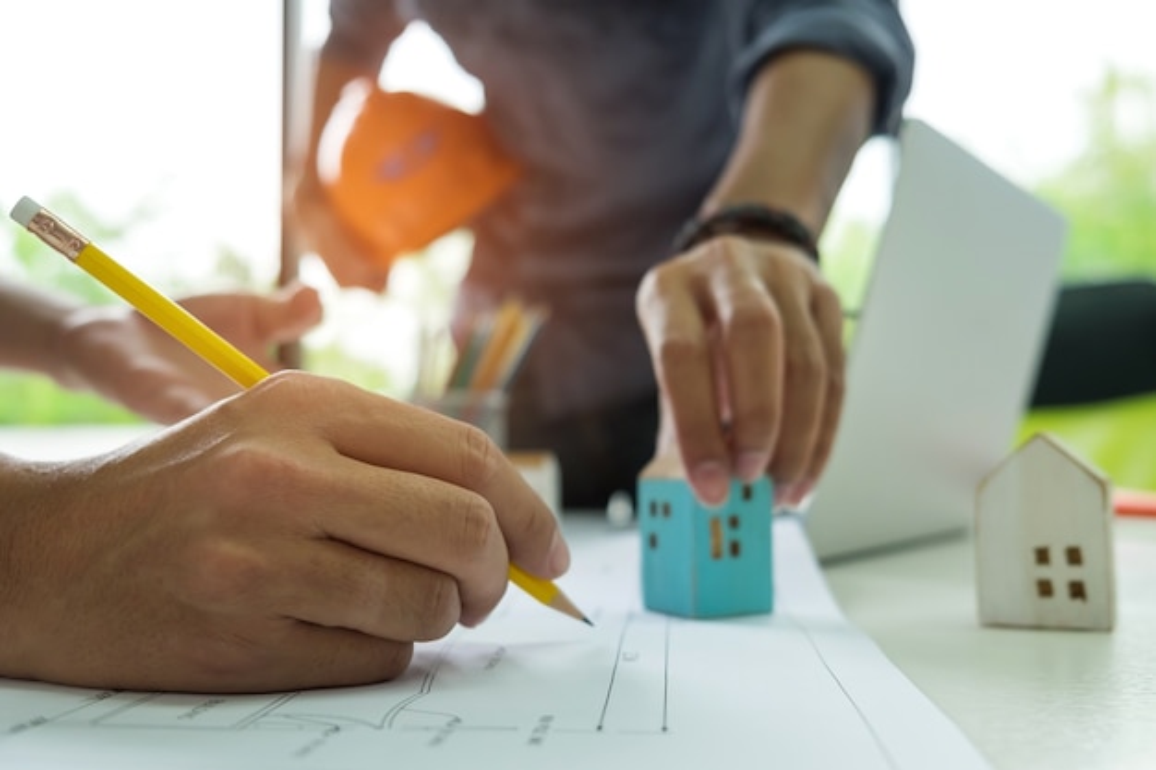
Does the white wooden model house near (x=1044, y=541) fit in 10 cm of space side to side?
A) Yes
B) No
A
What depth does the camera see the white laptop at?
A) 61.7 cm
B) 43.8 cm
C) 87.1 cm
C
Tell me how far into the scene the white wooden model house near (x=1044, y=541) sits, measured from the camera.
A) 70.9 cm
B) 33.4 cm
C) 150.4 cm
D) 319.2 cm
A
